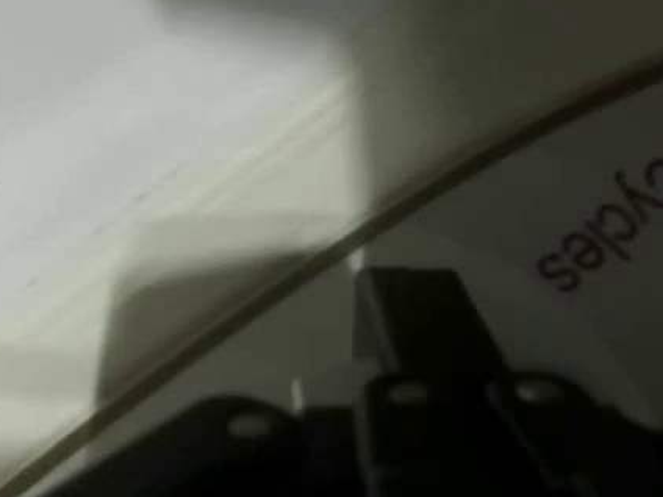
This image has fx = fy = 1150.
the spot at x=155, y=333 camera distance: 188 mm
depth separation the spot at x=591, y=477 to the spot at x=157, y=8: 70 mm
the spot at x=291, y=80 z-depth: 204 mm
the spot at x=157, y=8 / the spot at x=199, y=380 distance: 60 mm
